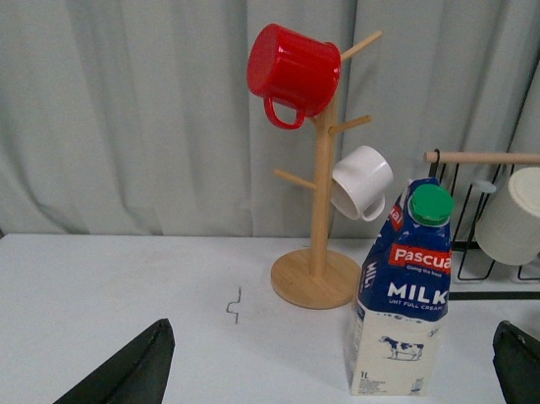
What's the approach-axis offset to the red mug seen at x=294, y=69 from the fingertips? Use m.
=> 0.307 meters.
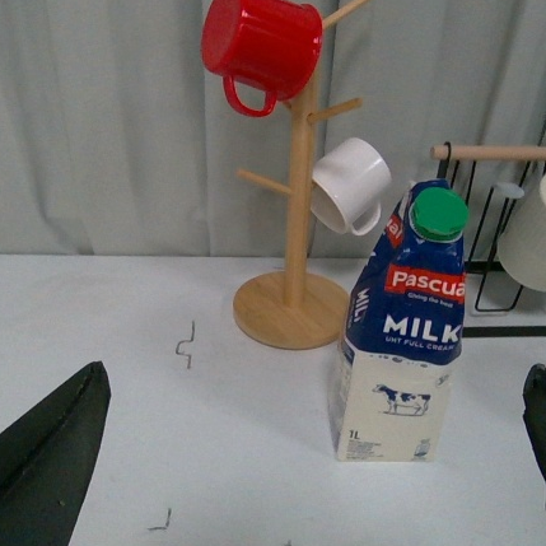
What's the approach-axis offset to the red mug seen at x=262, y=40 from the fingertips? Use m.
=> 0.308 meters.
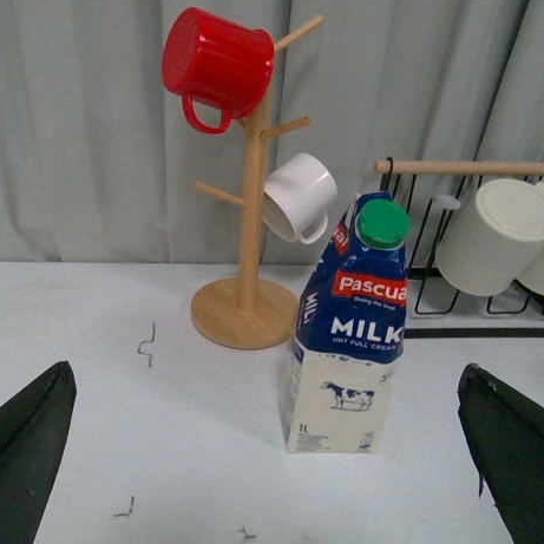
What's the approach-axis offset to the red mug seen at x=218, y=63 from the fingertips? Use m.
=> 0.308 meters.
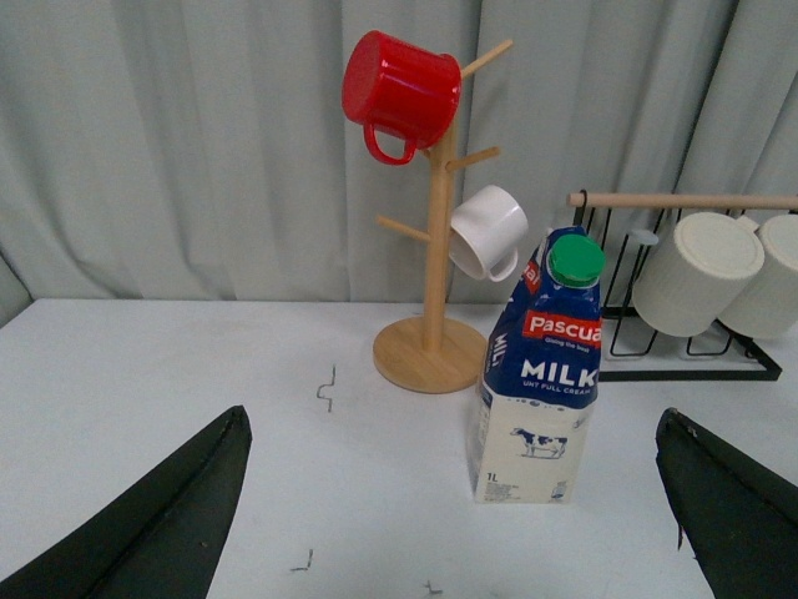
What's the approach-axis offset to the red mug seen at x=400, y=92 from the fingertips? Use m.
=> 0.307 meters.
